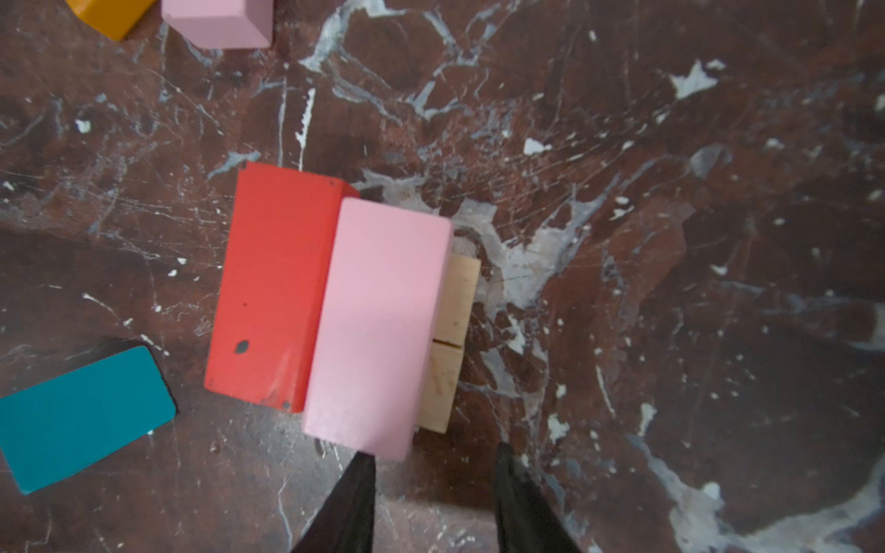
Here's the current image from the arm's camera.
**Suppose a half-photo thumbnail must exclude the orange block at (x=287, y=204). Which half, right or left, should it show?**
Right.

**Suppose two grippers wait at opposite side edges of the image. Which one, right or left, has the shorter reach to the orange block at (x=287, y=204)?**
Left.

